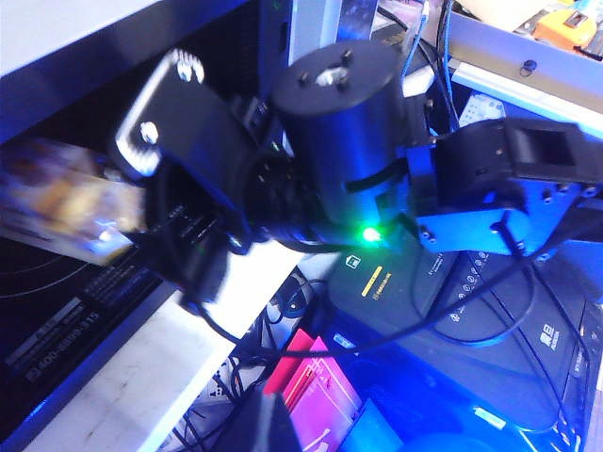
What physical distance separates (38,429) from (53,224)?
0.146 metres

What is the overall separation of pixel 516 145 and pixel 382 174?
65 millimetres

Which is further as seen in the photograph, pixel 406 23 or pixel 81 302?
pixel 406 23

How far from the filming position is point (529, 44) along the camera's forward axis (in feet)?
2.118

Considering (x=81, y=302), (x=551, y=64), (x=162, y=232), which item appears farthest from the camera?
(x=551, y=64)

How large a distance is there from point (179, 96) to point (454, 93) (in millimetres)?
602

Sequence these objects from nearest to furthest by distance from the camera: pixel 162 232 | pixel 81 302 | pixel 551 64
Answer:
1. pixel 162 232
2. pixel 81 302
3. pixel 551 64

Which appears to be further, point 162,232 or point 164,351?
point 164,351

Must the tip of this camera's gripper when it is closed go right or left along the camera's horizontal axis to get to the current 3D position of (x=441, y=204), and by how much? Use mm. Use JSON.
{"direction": "right", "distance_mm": 75}

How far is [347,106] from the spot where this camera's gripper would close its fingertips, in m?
0.123

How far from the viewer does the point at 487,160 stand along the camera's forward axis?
0.675ft

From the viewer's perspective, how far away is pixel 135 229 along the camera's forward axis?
1.035 ft

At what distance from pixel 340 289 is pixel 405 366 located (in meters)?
0.156

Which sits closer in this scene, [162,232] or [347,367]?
[162,232]

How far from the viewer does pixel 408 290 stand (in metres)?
0.714

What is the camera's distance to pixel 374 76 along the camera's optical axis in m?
0.181

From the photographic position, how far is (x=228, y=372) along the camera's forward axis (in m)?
0.734

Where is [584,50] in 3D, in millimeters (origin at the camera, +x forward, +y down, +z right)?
(651, -269, 418)

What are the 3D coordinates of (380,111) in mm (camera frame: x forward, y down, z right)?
(183, -49, 30)

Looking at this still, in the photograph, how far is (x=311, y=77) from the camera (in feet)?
0.649

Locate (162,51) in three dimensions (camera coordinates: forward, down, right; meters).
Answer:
(0.228, -0.093, -0.078)

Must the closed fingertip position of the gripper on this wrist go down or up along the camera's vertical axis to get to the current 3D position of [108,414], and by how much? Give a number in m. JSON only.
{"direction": "down", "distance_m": 0.112}

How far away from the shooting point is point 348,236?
0.246 meters

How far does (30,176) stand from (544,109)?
26.58 inches

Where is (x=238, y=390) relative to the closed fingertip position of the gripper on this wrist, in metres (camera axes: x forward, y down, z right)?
(0.630, 0.238, -0.110)

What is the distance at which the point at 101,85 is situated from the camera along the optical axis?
0.665ft

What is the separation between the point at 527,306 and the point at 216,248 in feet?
2.076
